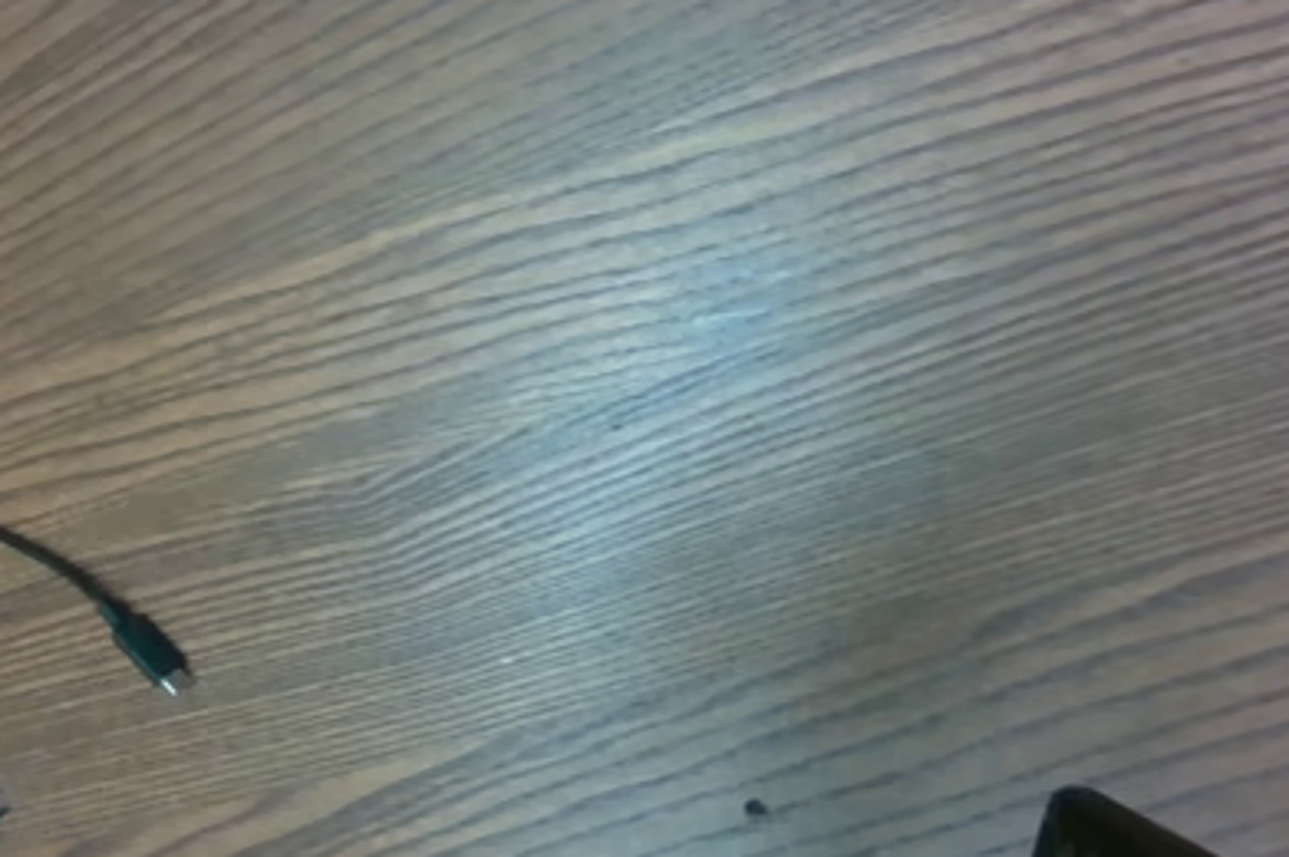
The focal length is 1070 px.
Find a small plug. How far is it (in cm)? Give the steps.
Location: (140, 637)
Opposite edges: (104, 604), (186, 685)
Span in the image = √((186 − 104)² + (685 − 604)²) = 115 px
Physical span ≈ 4.0 cm
Depth = focal length × physical span / span in the image = 1070 × 4.0 / 115 = 37.2 cm
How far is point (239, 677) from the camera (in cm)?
35.6
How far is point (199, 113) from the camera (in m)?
0.36
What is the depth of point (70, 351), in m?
0.37
